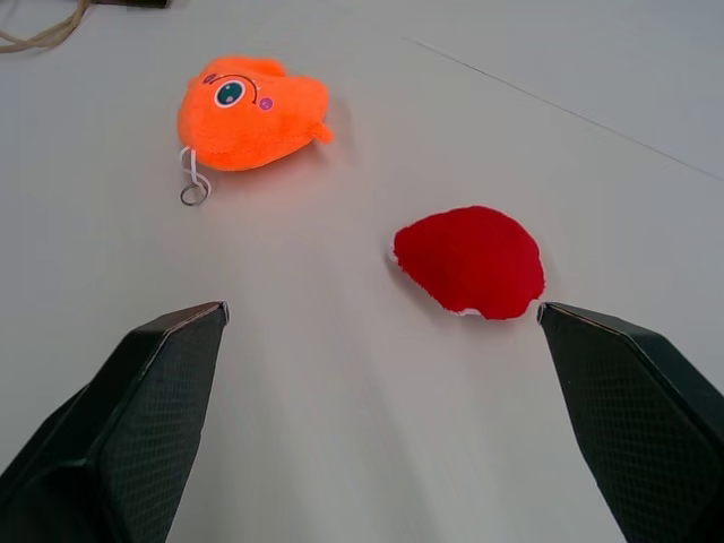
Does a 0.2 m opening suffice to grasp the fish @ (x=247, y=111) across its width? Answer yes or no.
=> Yes.
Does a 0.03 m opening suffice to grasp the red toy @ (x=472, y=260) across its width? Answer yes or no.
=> No.
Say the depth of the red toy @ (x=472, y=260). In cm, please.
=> Depth: 22.0 cm.
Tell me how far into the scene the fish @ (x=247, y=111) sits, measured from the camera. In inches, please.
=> Depth: 10.2 in.
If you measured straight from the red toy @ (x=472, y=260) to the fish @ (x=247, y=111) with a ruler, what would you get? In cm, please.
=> 15.4 cm
